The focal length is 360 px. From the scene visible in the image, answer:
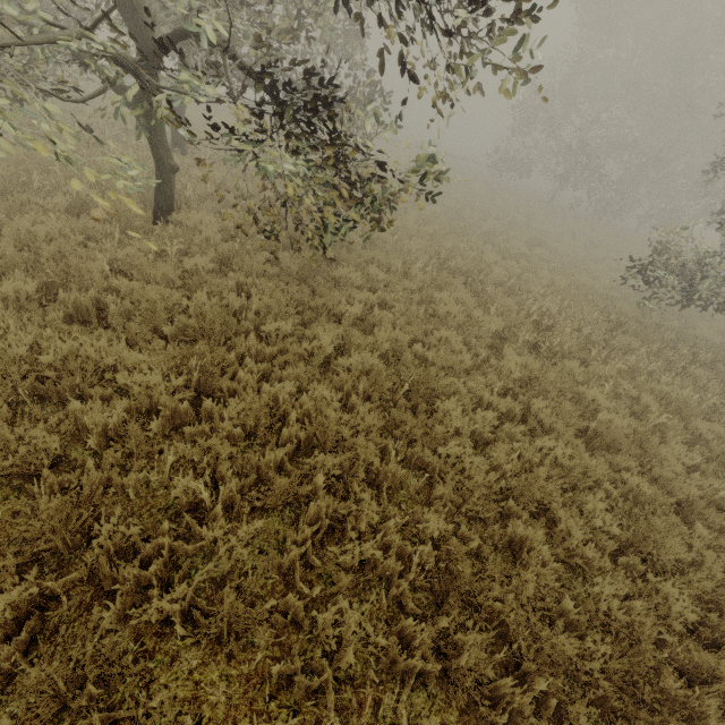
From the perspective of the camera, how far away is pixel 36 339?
4035 millimetres

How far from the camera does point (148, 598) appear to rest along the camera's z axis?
9.71 feet

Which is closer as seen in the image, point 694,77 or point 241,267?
point 241,267

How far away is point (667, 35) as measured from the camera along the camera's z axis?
73.9ft

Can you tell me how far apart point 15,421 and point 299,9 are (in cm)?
854

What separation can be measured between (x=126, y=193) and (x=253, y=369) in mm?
5538

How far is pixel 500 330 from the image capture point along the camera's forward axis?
27.2 ft

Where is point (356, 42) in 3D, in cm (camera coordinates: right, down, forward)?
(-22, -1138, 1289)

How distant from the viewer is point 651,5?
2227 cm

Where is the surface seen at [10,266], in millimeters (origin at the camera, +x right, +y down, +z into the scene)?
(-5276, -1436, 5438)

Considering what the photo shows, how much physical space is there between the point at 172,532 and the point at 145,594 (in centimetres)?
49

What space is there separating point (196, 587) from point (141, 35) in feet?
27.0

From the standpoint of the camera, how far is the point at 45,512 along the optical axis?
2.60 metres

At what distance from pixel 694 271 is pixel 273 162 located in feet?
38.7

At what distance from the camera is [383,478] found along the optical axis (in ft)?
14.3

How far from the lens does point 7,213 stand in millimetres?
6852

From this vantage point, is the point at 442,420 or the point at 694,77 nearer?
the point at 442,420

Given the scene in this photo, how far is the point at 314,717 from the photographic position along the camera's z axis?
2.68 metres

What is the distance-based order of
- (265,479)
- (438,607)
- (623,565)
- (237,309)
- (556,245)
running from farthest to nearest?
(556,245) > (237,309) > (623,565) > (265,479) > (438,607)

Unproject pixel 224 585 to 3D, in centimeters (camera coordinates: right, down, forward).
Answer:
(-121, 195, 318)

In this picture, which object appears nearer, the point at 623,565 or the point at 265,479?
the point at 265,479

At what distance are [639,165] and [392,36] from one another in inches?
1281

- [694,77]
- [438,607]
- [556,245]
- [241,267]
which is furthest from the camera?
[694,77]
